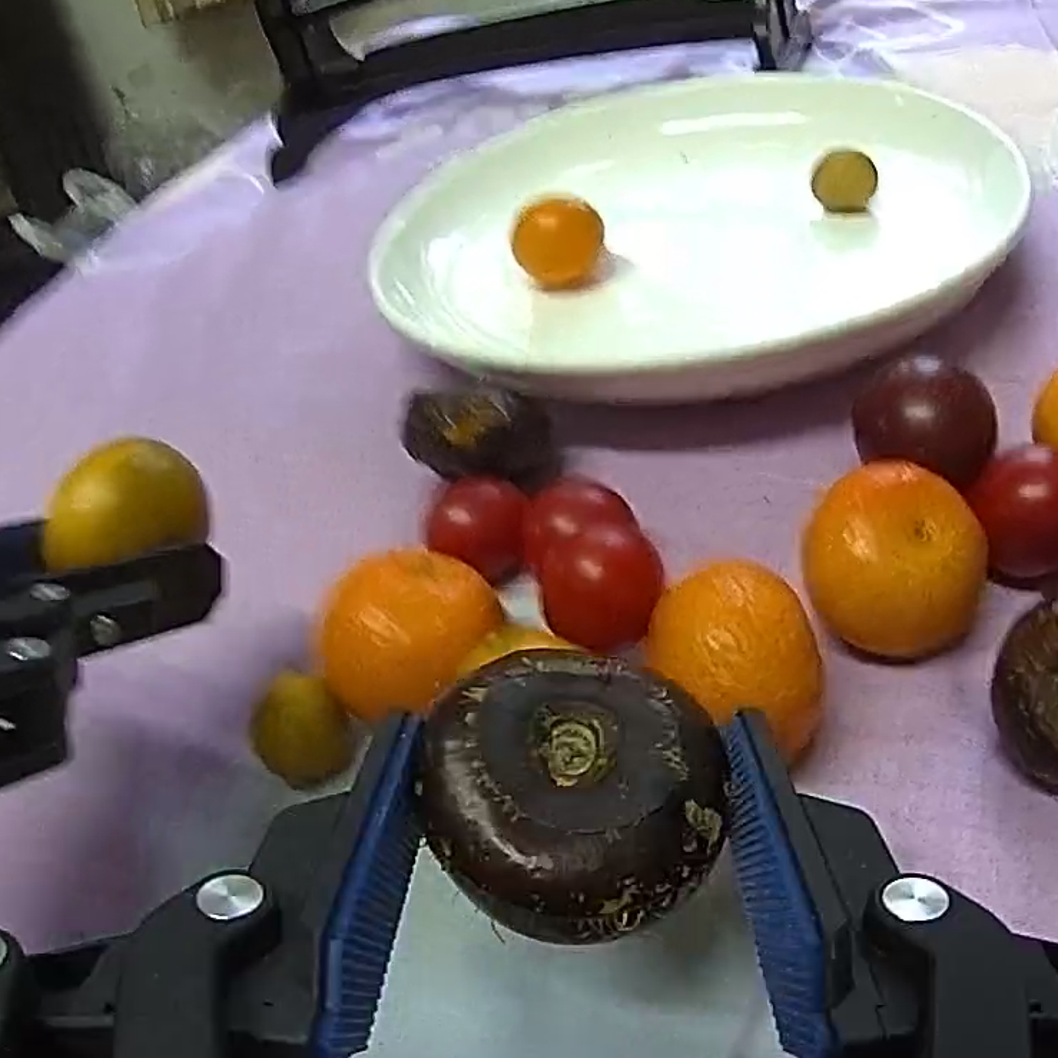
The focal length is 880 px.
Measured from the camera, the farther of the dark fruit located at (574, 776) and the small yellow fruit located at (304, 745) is the small yellow fruit.
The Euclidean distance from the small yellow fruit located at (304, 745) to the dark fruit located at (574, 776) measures 112 mm.
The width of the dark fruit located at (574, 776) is 39 mm.
